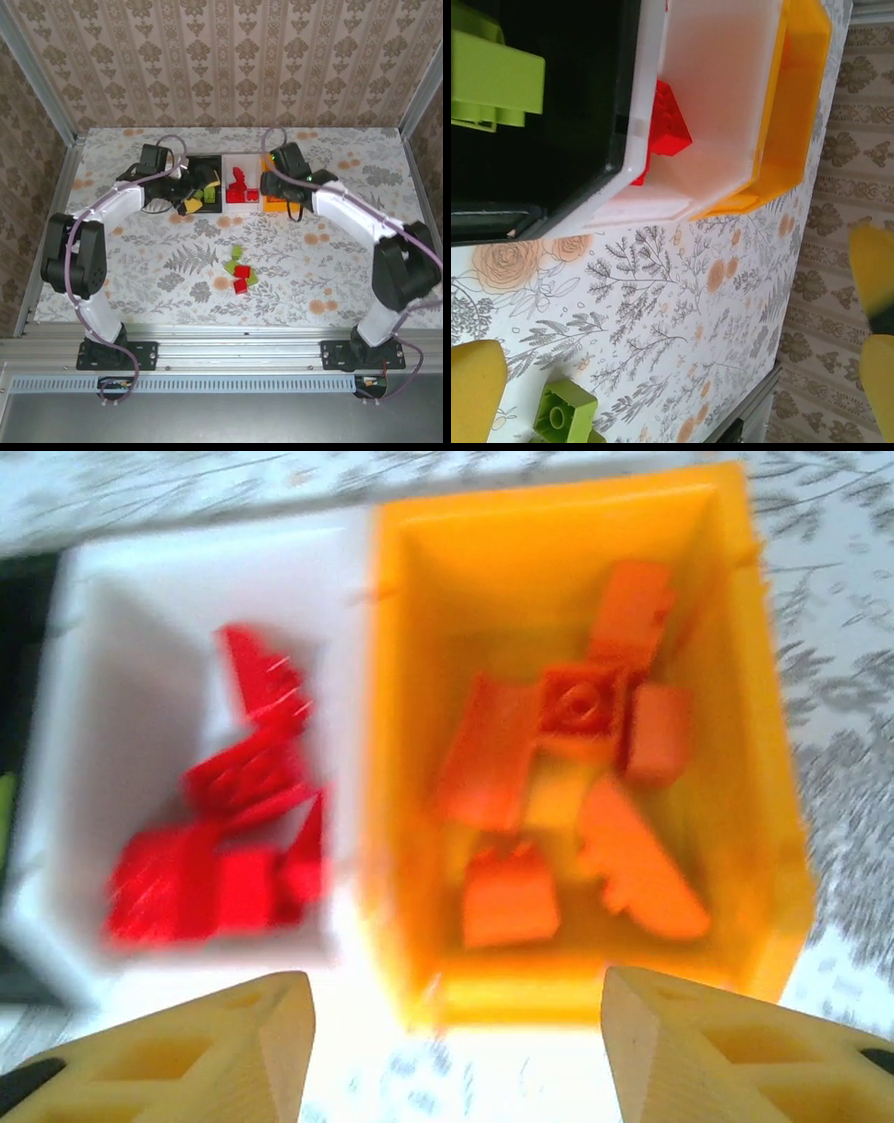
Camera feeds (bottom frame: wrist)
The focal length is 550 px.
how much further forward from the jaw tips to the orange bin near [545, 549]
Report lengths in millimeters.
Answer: Around 138 millimeters to go.
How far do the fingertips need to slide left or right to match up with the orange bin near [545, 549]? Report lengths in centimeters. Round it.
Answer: For the orange bin near [545, 549]: 3 centimeters to the right.
